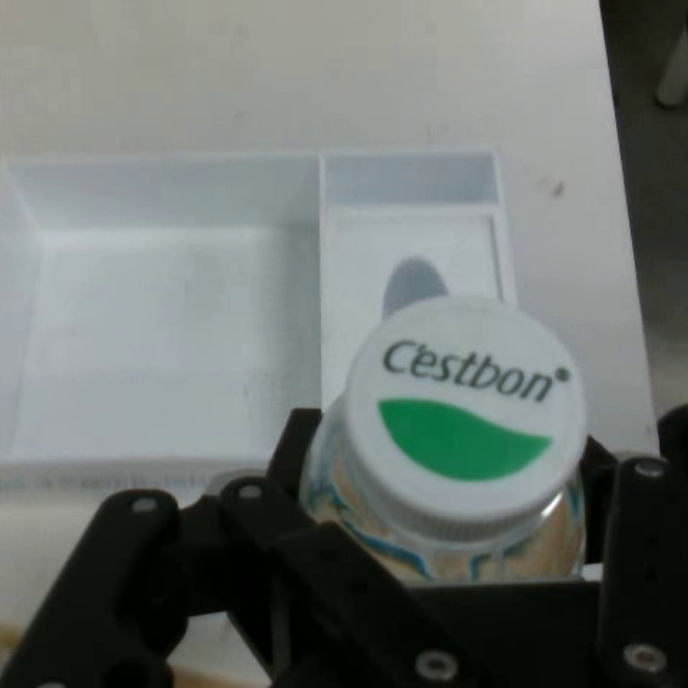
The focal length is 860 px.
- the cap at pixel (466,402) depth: 139mm
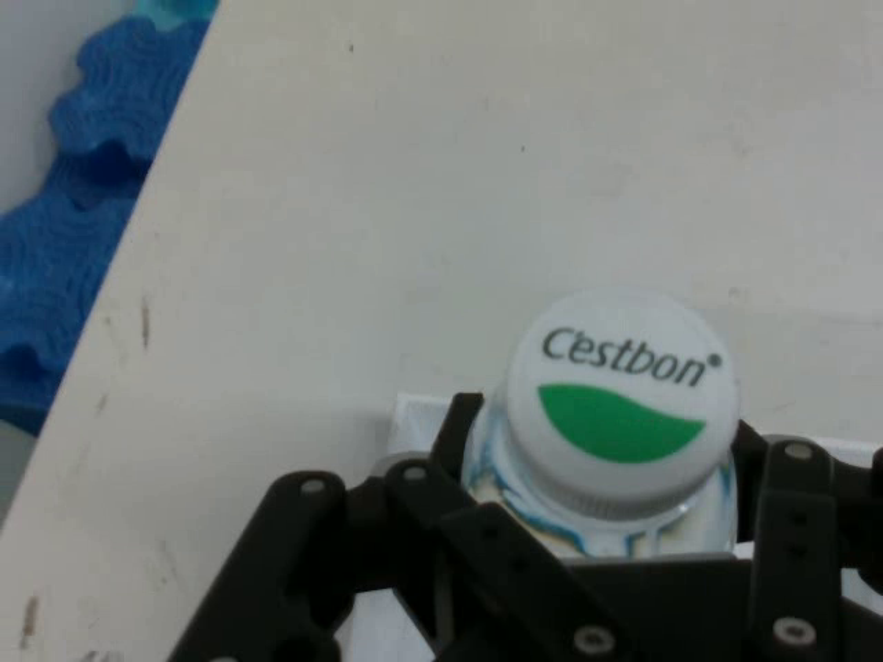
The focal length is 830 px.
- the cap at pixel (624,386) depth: 137mm
